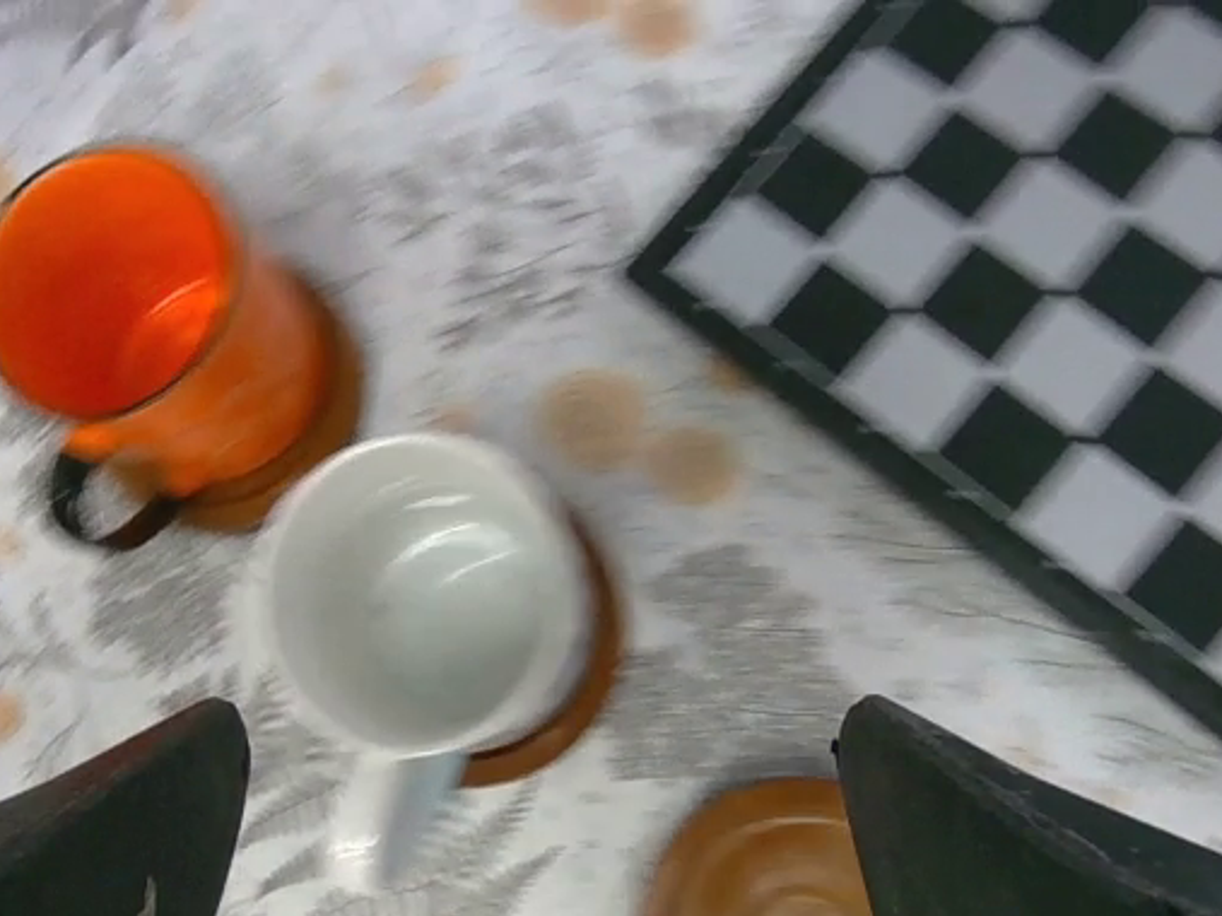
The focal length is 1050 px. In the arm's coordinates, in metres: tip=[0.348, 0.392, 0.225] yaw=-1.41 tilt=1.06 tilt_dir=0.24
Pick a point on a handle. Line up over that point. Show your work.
Handle: pixel (391, 796)
Where the gripper would land: (637, 755)
Offset right in the image ~ -0.062 m
Offset up in the image ~ -0.013 m
Image right, in the arm's axes = (cos(yaw), sin(yaw)) = (cos(-1.41), sin(-1.41)) = (0.160, -0.987)
Image up, in the arm's axes = (-sin(yaw), cos(yaw)) = (0.987, 0.160)
Move = offset right * image right + offset up * image up = -0.062 * (0.160, -0.987) + (-0.013) * (0.987, 0.160) = (-0.023, 0.059) m
Goal = tip + move = (0.348, 0.392) + (-0.023, 0.059) = (0.325, 0.451) m
Distance to move = sqrt((-0.023)**2 + 0.059**2) = 0.063 m
Already lined up (within 0.02 m)? 0.063 >= 0.02, so no
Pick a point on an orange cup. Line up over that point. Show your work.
Orange cup: pixel (143, 324)
Where the gripper would land: (637, 755)
Offset right in the image ~ -0.182 m
Offset up in the image ~ 0.161 m
Image right, in the arm's axes = (cos(yaw), sin(yaw)) = (cos(-1.41), sin(-1.41)) = (0.160, -0.987)
Image up, in the arm's axes = (-sin(yaw), cos(yaw)) = (0.987, 0.160)
Move = offset right * image right + offset up * image up = -0.182 * (0.160, -0.987) + 0.161 * (0.987, 0.160) = (0.130, 0.205) m
Goal = tip + move = (0.348, 0.392) + (0.130, 0.205) = (0.478, 0.597) m
Distance to move = sqrt(0.130**2 + 0.205**2) = 0.243 m
Already lined up (within 0.02 m)? 0.243 >= 0.02, so no
